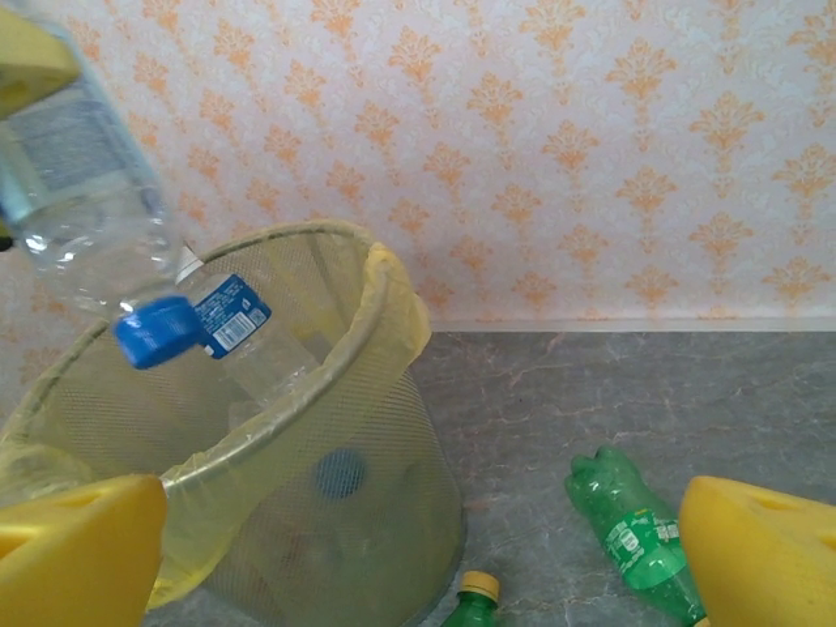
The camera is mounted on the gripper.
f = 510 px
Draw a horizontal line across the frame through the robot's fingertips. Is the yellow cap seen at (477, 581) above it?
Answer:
no
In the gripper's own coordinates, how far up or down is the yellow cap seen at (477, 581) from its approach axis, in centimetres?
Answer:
29.3 down
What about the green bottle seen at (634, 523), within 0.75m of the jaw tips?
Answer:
yes
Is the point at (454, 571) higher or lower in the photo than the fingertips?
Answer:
lower
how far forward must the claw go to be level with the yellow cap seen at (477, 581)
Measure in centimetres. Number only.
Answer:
19.5
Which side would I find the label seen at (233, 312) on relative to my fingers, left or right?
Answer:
left
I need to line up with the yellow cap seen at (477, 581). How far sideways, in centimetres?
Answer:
4.2 to the right
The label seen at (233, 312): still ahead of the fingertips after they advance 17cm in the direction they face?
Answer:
yes
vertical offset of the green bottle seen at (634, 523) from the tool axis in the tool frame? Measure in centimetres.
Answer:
25.1 down
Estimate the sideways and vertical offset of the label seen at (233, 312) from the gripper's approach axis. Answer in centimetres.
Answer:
15.3 to the left and 10.9 down
